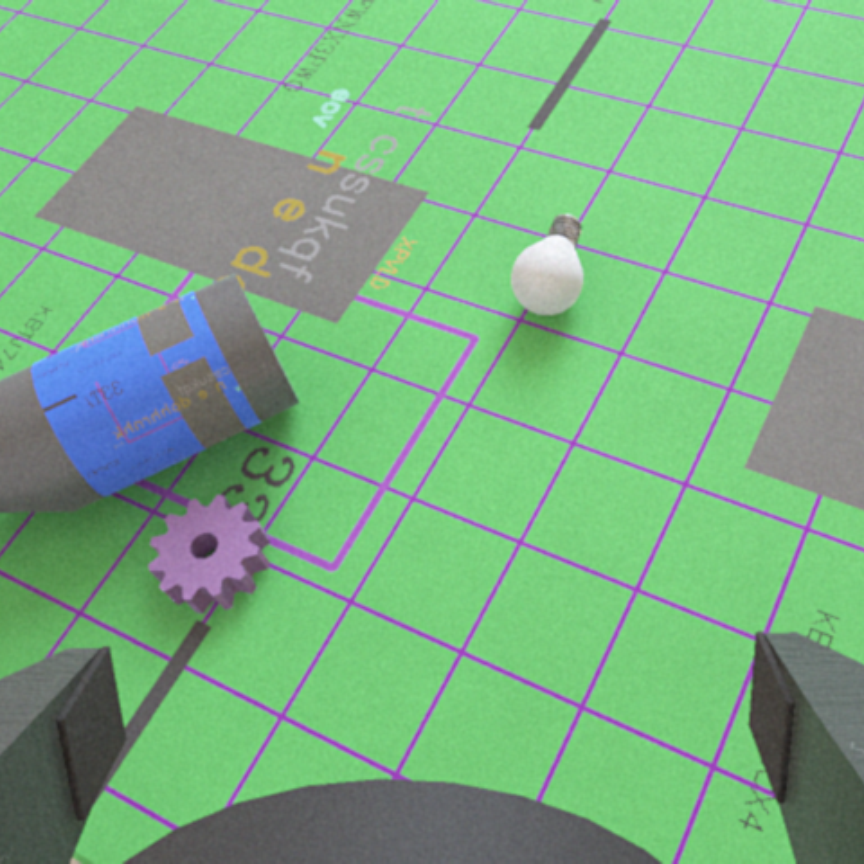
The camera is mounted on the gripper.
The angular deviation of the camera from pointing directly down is 34 deg.
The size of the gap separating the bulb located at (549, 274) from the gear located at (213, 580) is 12.1 centimeters.
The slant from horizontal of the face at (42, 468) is 58 deg.
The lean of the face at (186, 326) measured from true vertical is 85 deg.
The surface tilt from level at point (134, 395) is 38 deg.
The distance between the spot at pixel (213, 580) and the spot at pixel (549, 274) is 15.4 centimeters.
